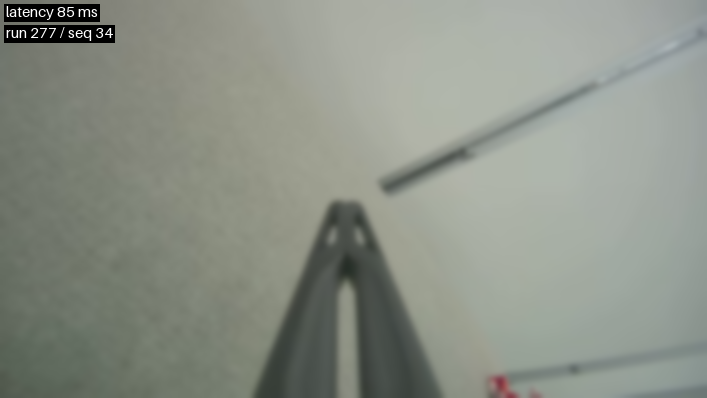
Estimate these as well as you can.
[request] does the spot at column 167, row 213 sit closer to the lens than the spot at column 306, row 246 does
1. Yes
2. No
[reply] 1. Yes
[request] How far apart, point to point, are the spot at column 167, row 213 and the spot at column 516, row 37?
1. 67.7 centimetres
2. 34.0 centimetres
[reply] 1. 67.7 centimetres
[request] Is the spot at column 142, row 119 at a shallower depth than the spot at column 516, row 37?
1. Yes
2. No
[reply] 1. Yes
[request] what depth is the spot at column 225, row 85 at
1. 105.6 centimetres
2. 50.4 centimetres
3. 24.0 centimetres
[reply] 3. 24.0 centimetres
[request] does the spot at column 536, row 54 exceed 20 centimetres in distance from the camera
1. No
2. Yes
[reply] 2. Yes
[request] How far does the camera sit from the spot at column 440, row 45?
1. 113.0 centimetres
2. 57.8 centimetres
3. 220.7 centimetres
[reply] 2. 57.8 centimetres
